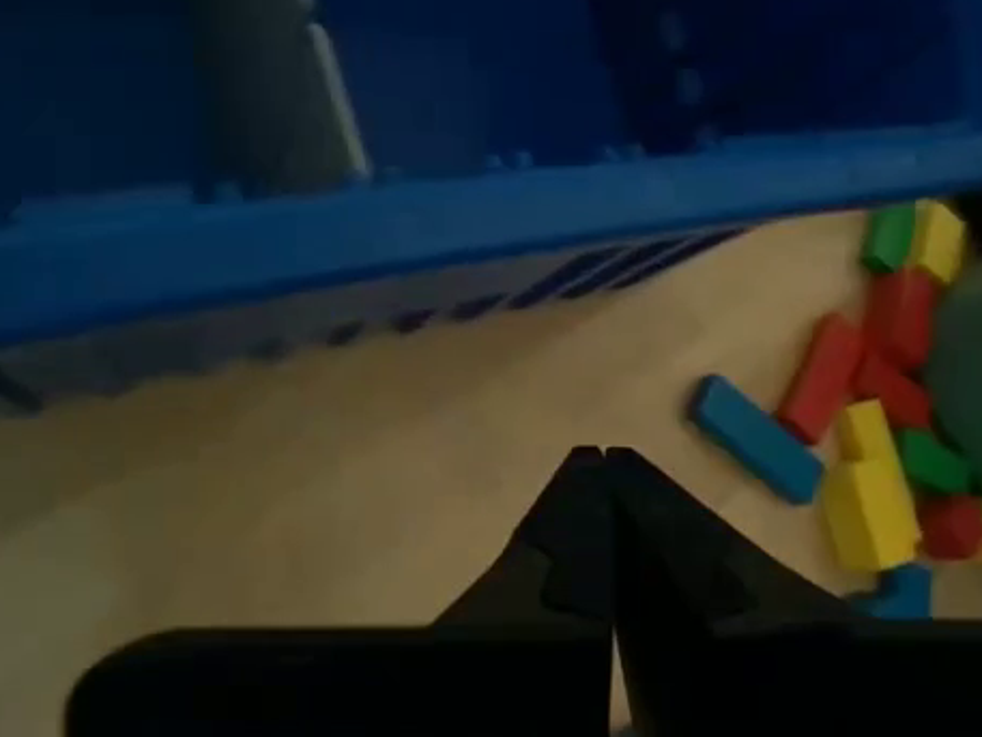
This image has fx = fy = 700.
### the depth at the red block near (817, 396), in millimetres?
Somewhere near 383 mm.

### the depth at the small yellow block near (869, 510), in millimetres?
Somewhere near 373 mm.

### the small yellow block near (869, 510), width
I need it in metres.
About 0.049 m across.

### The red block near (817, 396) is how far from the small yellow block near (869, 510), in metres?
approx 0.066 m

